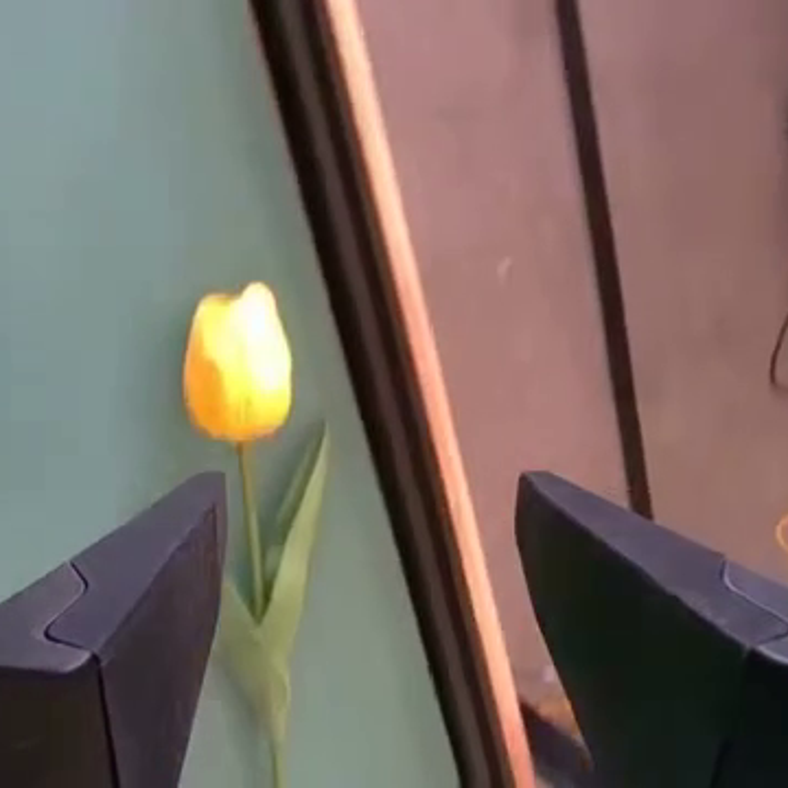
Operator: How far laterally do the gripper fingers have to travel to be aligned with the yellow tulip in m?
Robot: Left 0.040 m
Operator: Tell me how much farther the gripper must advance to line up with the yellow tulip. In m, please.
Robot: Approximately 0.126 m
